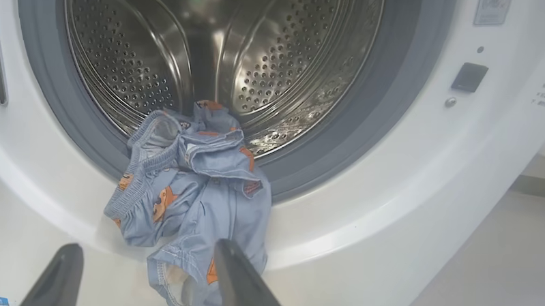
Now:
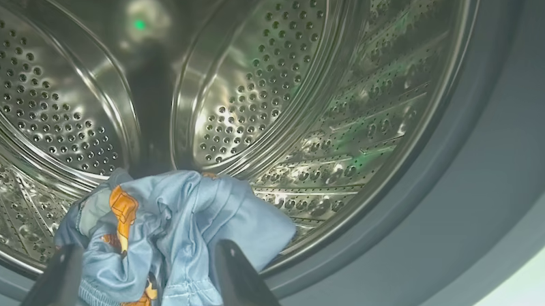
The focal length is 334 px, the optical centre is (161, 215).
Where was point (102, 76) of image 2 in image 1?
[169, 38]
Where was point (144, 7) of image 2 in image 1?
out of view
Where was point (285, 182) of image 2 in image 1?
[303, 122]
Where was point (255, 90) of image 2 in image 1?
[283, 51]
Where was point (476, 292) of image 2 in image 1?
[383, 127]
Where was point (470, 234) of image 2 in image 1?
[379, 93]
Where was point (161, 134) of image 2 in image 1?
[209, 85]
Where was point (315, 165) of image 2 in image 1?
[326, 107]
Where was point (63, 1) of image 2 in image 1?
out of view
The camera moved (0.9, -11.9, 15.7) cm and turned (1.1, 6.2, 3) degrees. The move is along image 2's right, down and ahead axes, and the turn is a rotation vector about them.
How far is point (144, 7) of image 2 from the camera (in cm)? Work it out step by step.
Same point in image 1: out of view, so can't triangulate
Estimated depth ≈ 38.5 cm
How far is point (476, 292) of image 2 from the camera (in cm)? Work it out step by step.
Same point in image 1: (383, 127)
Lens distortion: too large to triangulate
Estimated depth ≈ 15.4 cm
